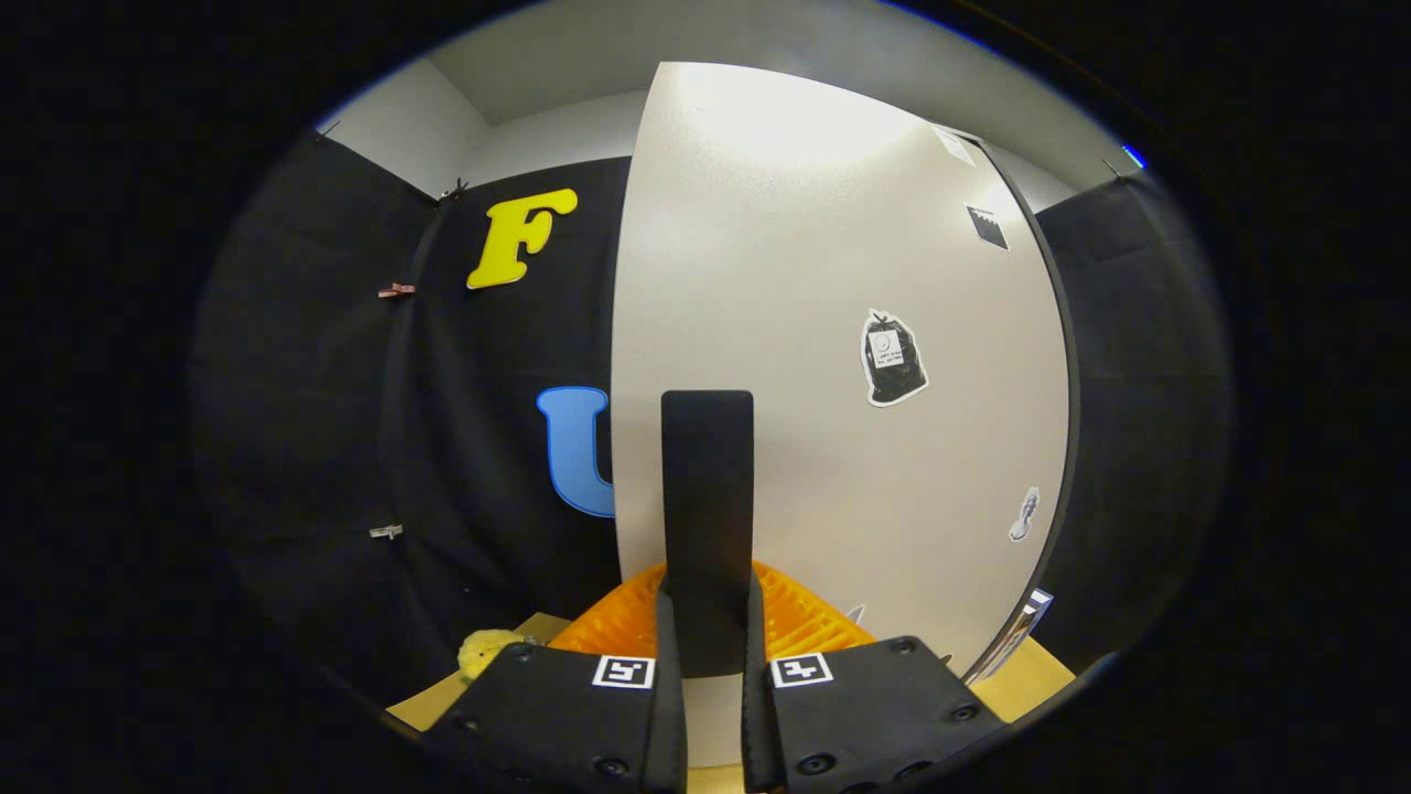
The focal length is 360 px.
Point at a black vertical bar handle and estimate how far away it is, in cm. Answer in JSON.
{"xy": [708, 417], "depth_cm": 10.6}
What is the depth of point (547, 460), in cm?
65.3
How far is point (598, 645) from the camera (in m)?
0.078
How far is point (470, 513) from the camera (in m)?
0.632
